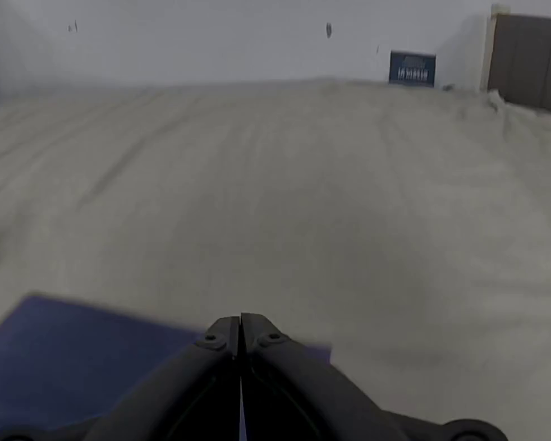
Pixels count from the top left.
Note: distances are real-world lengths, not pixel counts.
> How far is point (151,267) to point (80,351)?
They're about 4.0 in apart.
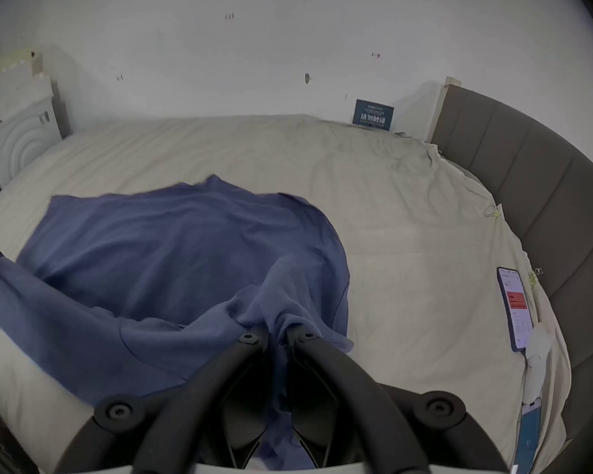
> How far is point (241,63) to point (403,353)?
They're about 41.1 in apart.
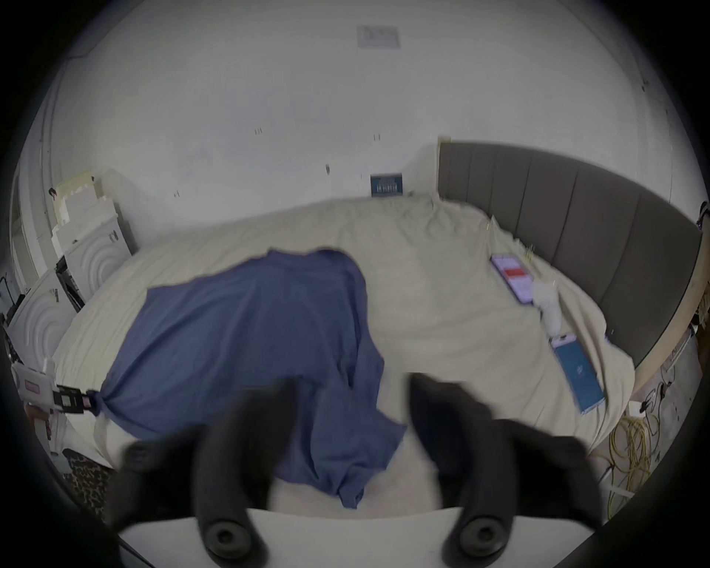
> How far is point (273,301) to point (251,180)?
They're about 36.5 in apart.
